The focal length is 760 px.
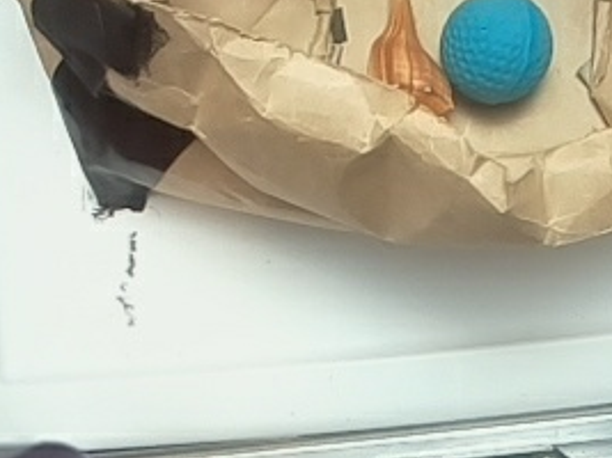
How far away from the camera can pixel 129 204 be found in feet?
0.986

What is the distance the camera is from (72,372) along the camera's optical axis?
0.980 ft

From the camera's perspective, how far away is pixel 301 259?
293 millimetres

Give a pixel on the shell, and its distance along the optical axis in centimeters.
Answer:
(409, 49), 27.7 centimeters

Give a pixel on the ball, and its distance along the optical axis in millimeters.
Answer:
(496, 49), 263 millimeters

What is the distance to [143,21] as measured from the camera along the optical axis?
0.202 m

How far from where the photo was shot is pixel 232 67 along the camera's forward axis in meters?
0.192

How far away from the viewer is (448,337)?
285 millimetres

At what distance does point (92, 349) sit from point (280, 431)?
0.079 m

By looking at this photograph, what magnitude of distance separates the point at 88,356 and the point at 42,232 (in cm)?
5.2

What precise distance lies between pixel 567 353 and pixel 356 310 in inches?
3.23

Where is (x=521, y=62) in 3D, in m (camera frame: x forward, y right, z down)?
(0.264, 0.076, -0.059)

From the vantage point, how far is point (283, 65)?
0.629 feet

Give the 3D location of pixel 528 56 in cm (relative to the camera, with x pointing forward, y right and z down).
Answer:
(26.4, 7.9, -6.2)

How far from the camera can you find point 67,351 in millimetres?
300
